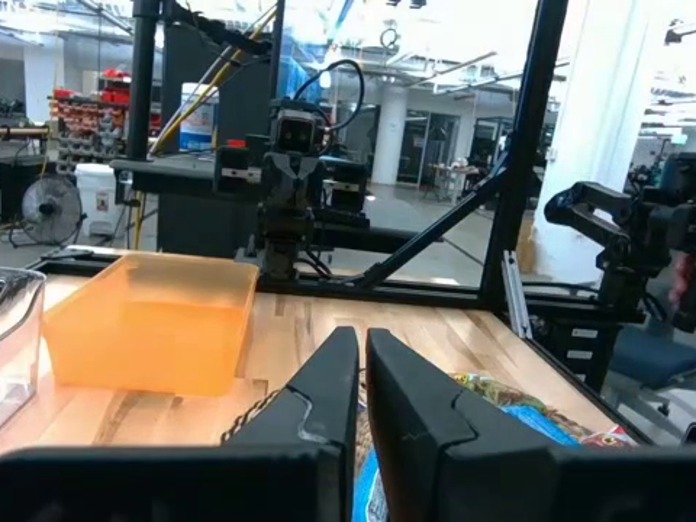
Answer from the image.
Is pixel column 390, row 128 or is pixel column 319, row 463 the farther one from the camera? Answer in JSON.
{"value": "pixel column 390, row 128"}

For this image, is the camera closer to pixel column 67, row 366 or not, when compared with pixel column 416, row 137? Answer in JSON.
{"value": true}

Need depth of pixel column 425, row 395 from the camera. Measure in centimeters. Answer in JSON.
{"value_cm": 7}

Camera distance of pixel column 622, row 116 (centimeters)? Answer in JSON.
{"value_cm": 315}

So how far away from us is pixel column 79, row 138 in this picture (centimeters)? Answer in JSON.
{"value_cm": 336}

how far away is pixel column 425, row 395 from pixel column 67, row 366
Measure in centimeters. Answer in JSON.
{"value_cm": 47}

